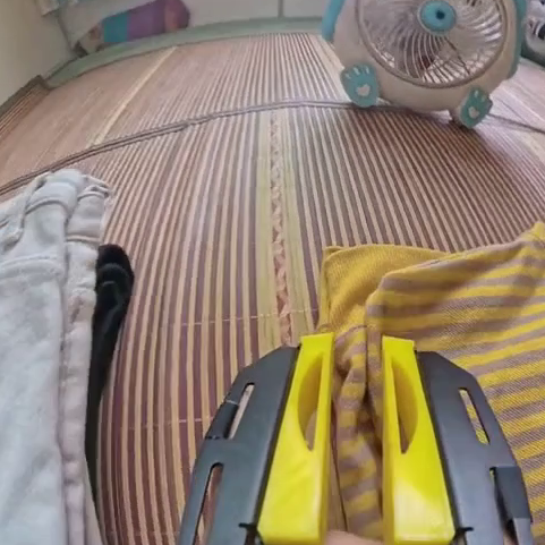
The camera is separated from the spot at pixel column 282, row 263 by 26.2 cm.
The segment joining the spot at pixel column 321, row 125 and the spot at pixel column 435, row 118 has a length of 19.1 cm.
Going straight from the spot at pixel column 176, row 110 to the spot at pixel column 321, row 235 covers 39.9 cm.
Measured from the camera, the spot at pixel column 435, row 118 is 43.9 cm away.
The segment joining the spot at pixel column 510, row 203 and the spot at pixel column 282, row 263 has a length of 27.2 cm.
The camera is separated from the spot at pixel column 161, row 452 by 18.2 cm.
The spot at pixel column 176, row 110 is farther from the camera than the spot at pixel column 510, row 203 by 21.5 cm.
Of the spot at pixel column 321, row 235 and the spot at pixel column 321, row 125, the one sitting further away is the spot at pixel column 321, row 125.
